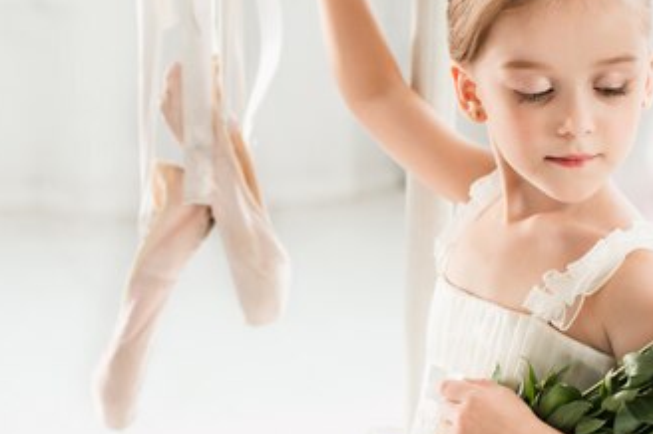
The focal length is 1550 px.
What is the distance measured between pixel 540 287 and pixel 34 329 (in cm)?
233

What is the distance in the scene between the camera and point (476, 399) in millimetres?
975

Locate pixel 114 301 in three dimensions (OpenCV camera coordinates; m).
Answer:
(-0.47, 0.19, 3.41)

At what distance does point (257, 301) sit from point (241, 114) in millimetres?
149

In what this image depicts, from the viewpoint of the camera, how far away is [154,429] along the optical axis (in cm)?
258

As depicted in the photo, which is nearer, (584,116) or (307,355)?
(584,116)

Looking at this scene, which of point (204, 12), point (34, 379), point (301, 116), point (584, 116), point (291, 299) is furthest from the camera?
point (301, 116)

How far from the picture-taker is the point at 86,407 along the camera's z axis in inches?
110

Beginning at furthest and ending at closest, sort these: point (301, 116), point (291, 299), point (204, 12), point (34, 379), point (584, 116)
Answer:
point (301, 116) > point (291, 299) > point (34, 379) > point (204, 12) > point (584, 116)

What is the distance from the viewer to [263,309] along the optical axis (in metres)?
1.22

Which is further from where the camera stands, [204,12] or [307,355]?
[307,355]

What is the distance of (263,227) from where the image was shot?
122 centimetres

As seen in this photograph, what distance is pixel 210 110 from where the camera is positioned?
1195 millimetres

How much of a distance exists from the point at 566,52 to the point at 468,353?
230mm

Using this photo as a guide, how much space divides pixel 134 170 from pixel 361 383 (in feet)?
4.74

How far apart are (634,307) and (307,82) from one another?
132 inches

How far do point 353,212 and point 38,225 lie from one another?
86 cm

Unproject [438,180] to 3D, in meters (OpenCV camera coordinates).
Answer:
(0.09, -0.03, 1.23)

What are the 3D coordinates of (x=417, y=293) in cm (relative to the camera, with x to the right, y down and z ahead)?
(7, 6, 126)

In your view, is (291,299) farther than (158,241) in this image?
Yes

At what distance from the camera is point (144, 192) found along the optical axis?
1.20 metres

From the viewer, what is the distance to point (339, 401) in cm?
275

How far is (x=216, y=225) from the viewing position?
1.24m
